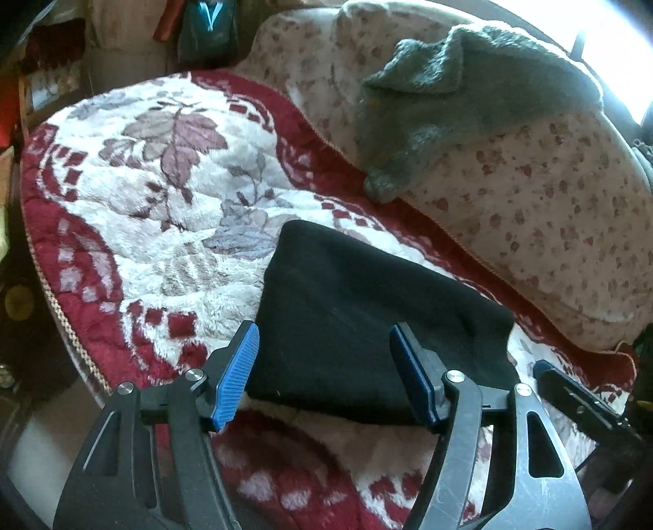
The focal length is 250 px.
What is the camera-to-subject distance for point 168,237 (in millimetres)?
248

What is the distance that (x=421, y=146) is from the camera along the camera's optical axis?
1.225 ft

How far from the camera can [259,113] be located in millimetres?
362

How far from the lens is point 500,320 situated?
194mm

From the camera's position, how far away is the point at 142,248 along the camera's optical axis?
224 millimetres

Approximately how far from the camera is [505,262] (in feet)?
1.33

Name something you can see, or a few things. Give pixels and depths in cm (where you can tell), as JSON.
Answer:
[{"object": "cream rose-print quilt", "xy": [551, 212]}, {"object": "fuzzy grey-green knitted garment", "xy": [449, 102], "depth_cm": 35.4}, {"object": "plush red-and-cream floral bed blanket", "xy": [163, 228], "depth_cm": 24.5}]

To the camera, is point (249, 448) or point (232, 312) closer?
point (249, 448)

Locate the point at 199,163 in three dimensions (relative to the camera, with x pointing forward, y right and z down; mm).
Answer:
(275, -159, -132)

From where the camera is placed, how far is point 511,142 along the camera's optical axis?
360 mm

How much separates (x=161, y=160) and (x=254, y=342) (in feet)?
0.87

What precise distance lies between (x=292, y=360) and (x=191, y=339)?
0.346 ft

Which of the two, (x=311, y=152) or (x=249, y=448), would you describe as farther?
(x=311, y=152)

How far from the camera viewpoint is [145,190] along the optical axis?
223 millimetres

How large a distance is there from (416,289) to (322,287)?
0.276 feet

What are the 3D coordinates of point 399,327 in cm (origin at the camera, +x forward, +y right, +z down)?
(10.9, 3.5, 2.8)

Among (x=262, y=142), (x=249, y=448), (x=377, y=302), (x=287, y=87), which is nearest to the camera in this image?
(x=249, y=448)

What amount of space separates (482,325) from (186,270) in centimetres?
29.3
